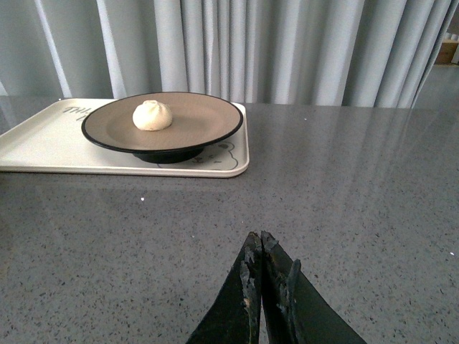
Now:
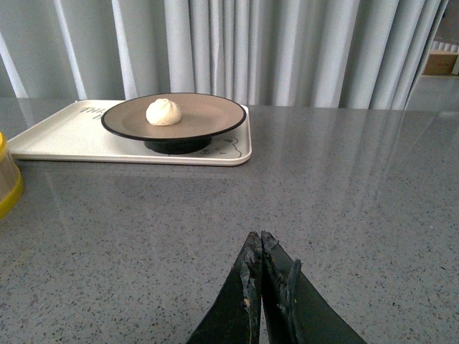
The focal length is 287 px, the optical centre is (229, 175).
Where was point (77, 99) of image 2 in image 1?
[61, 97]
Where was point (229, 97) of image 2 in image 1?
[225, 95]
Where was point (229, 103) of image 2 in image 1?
[225, 104]
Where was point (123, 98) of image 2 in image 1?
[111, 96]
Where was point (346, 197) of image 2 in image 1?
[354, 215]
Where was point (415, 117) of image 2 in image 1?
[423, 116]
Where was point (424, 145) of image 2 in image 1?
[436, 149]
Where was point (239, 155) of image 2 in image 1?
[236, 165]
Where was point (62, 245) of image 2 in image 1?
[29, 283]
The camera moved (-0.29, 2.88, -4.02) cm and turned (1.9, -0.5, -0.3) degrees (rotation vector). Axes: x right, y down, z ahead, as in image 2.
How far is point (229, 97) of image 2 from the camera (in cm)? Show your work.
Same point in image 1: (225, 95)
Lens distortion: small
Without the rotation = (225, 95) rotated by (-1.9, 0.5, 0.3) degrees = (228, 105)
Disparity in y = 105 - 97 = 8 px, too small to triangulate
Depth by eye ≈ 68.6 cm
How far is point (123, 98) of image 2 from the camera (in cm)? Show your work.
Same point in image 1: (111, 96)
Lens distortion: small
Without the rotation = (111, 96) rotated by (-1.9, 0.5, 0.3) degrees = (115, 106)
Disparity in x = 115 - 123 = -8 px, too small to triangulate
Depth by eye ≈ 71.8 cm
